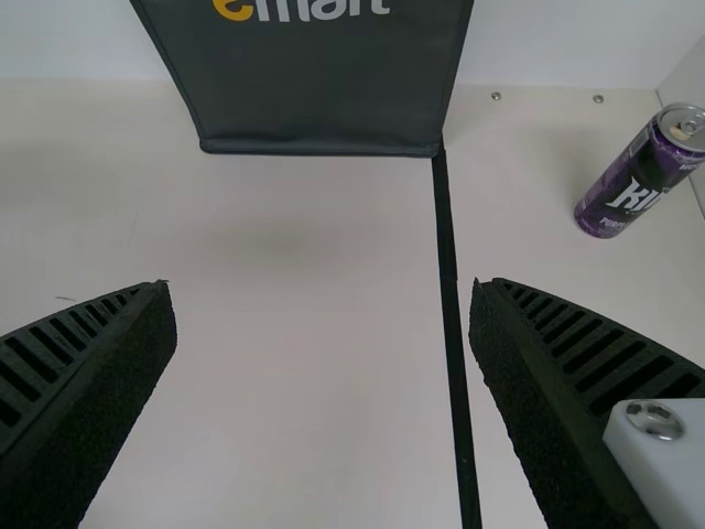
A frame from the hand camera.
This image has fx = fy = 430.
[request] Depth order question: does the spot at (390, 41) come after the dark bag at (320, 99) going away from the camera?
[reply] no
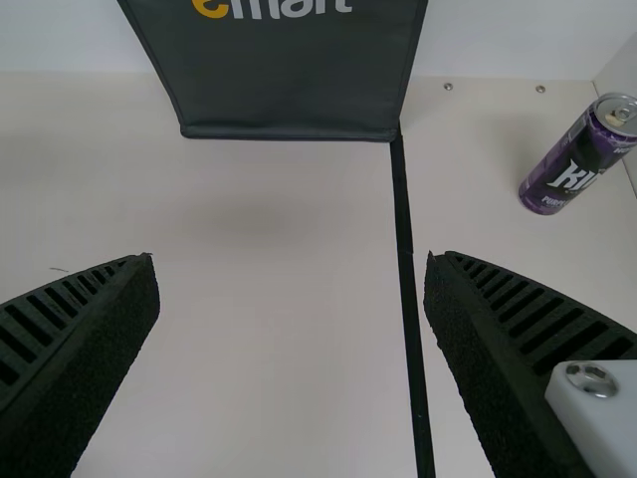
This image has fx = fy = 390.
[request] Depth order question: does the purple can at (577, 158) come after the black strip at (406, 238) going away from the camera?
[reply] no
